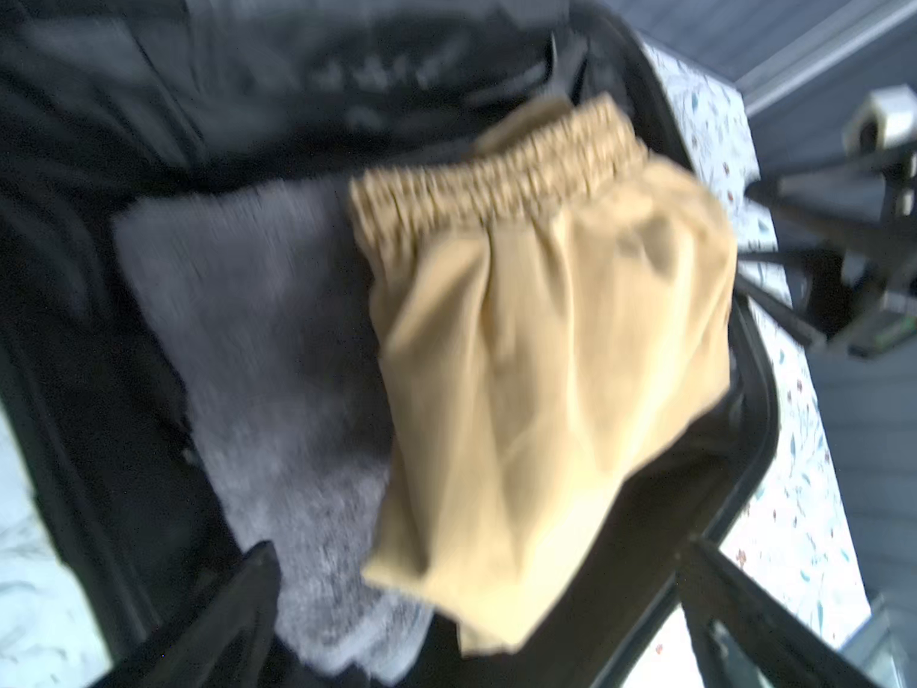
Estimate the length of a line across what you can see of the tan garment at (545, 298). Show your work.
Actual size ≈ 20.1 cm
Opposite edges: (541, 127), (554, 601)
Size in the image = sqrt((554 - 541)^2 + (601 - 127)^2) = 474 px
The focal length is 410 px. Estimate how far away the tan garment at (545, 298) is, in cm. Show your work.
Depth = focal length * actual size / size in the image = 410 * 20.1 / 474 = 17.4 cm
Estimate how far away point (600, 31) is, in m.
0.29
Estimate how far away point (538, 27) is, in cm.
26.2
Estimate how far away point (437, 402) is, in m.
0.15
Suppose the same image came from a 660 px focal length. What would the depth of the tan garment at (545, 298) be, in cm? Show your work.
Depth = focal length * actual size / size in the image = 660 * 20.1 / 474 = 28.0 cm
